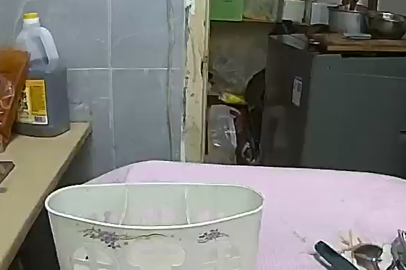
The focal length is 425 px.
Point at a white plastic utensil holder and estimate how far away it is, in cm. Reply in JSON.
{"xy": [155, 254], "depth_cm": 34.0}
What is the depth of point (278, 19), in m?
1.976
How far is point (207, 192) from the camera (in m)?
0.392
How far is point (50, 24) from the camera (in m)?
0.810
